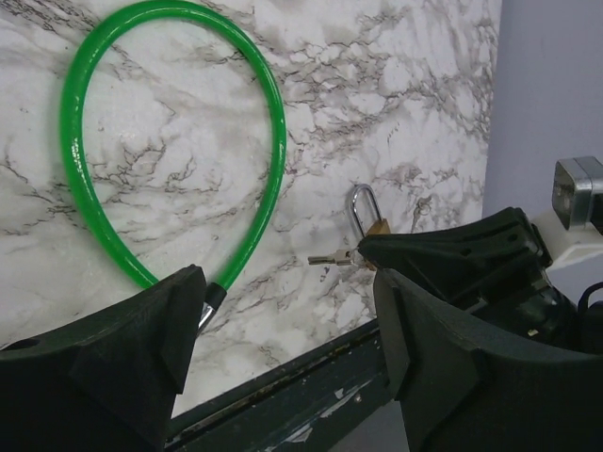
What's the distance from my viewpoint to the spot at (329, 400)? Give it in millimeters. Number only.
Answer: 470
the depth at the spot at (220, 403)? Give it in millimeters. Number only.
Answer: 346
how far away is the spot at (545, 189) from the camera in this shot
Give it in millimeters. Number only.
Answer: 735
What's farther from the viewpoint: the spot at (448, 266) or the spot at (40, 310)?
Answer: spot at (448, 266)
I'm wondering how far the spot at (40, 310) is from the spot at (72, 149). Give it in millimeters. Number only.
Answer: 103
